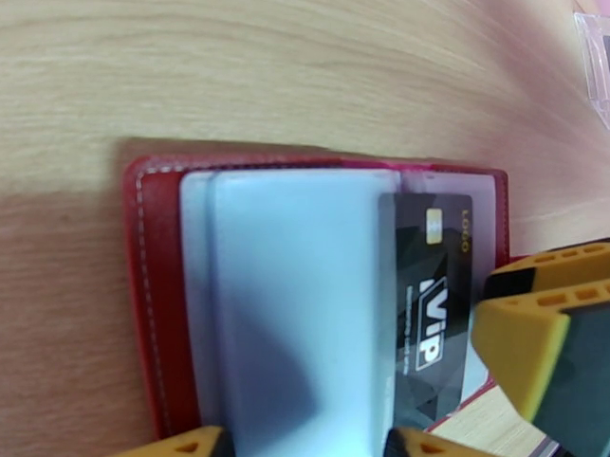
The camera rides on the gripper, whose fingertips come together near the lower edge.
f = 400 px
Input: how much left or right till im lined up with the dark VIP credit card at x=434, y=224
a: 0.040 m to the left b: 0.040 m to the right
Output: b
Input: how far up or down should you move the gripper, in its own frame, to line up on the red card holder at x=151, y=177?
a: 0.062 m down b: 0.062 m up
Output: b
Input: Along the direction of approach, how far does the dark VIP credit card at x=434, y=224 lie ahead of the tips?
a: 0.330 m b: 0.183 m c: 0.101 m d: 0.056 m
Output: d
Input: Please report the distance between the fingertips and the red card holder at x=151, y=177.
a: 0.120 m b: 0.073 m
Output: b
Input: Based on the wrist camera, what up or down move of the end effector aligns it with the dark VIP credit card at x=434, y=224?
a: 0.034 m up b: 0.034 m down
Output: a
